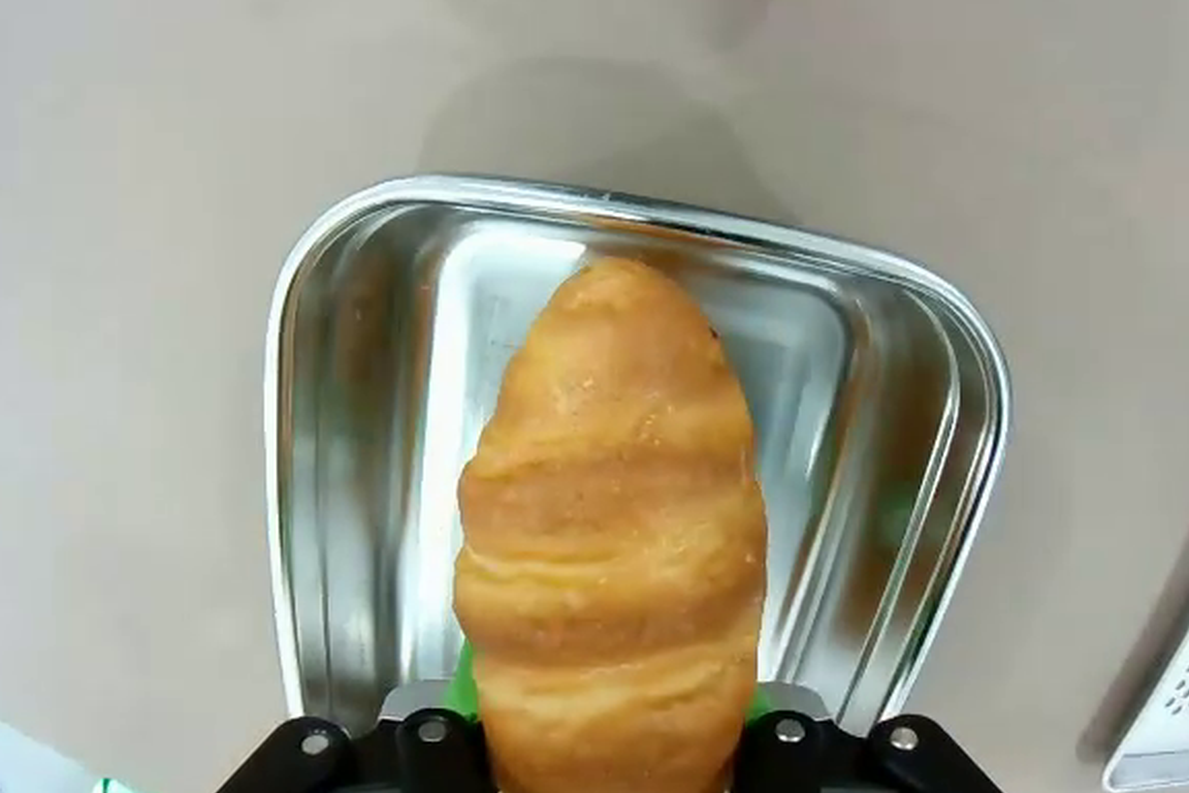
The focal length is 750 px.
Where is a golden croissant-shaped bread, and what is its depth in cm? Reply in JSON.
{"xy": [609, 562], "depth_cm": 9.5}
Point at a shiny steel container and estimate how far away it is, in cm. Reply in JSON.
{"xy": [413, 288], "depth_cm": 15.8}
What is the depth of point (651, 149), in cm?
15.7
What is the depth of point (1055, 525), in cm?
18.3
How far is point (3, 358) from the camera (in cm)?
18.9
